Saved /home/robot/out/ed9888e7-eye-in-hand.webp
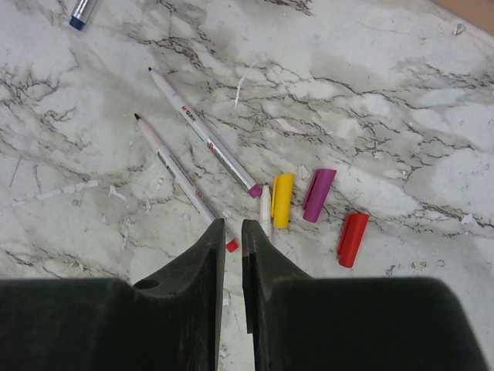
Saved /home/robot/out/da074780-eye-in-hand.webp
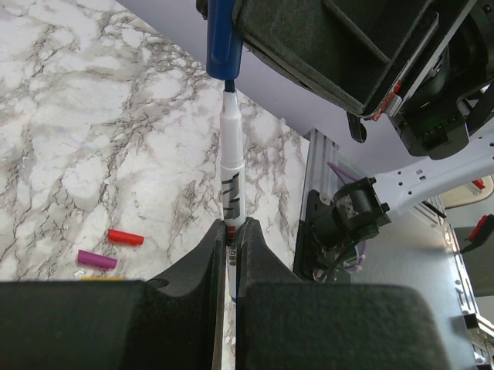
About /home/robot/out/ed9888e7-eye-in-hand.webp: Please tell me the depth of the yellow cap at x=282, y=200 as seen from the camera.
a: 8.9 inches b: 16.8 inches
a
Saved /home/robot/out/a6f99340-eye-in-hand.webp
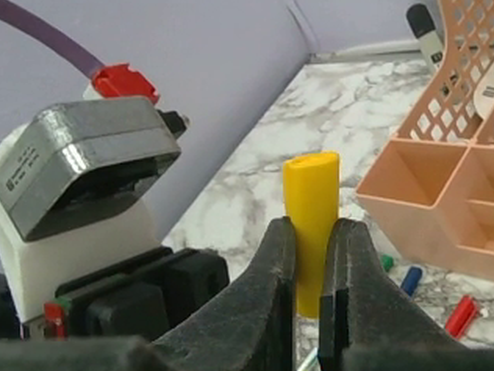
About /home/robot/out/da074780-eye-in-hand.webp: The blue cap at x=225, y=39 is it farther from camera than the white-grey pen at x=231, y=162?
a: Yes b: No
b
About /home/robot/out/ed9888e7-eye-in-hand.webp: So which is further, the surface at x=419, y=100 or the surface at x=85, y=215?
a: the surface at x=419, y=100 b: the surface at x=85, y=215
b
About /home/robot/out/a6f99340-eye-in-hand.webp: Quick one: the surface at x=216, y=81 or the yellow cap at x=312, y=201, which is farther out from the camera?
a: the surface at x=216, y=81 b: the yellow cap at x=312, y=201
a
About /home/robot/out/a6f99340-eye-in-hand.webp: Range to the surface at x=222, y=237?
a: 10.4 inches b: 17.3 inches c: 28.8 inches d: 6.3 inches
c
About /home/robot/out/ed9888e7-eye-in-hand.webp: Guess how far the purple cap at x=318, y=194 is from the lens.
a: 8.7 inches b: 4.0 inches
a
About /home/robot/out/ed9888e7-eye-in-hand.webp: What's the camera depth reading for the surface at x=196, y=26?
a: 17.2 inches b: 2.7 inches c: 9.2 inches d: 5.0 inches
c
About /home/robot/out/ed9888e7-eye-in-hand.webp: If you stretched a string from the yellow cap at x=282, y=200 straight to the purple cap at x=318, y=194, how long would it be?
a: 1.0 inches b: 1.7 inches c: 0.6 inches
a
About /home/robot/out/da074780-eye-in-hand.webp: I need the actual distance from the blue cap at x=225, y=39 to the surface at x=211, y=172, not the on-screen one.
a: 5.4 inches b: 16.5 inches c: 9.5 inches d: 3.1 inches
b
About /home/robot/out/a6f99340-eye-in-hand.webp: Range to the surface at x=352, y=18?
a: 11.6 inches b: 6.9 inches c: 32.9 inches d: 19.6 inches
c
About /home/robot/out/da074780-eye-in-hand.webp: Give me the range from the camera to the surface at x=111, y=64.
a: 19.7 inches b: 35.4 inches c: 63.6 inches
a
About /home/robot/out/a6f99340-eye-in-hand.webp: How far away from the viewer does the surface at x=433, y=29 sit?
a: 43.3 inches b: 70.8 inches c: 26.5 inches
c
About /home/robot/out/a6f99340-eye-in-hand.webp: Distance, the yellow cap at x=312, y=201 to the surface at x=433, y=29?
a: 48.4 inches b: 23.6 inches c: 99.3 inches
b
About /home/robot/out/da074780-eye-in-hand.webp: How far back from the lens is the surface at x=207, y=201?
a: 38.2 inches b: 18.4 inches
b
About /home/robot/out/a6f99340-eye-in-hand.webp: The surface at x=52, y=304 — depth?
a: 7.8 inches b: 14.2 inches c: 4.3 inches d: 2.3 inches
a
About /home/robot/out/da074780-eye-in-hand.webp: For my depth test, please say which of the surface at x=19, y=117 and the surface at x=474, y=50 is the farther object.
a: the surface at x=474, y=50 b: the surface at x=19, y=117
b
